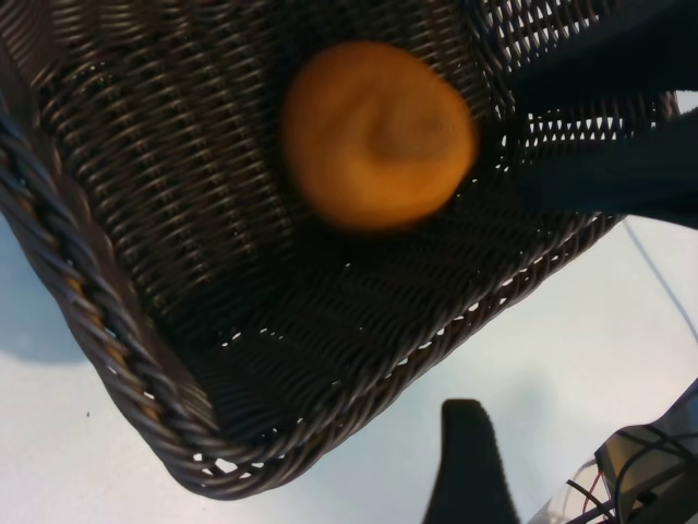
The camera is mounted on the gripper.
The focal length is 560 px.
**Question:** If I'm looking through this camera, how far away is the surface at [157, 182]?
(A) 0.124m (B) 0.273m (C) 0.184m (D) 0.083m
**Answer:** (B) 0.273m

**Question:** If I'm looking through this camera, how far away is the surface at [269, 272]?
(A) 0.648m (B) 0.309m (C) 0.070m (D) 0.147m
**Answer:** (B) 0.309m

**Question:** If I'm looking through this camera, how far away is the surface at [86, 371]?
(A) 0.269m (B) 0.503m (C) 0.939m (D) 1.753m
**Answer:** (A) 0.269m

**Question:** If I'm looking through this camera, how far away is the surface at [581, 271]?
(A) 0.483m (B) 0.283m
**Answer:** (A) 0.483m

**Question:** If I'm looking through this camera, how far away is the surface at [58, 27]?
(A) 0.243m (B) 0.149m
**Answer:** (A) 0.243m

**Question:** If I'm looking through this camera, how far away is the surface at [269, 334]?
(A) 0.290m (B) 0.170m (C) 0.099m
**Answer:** (A) 0.290m

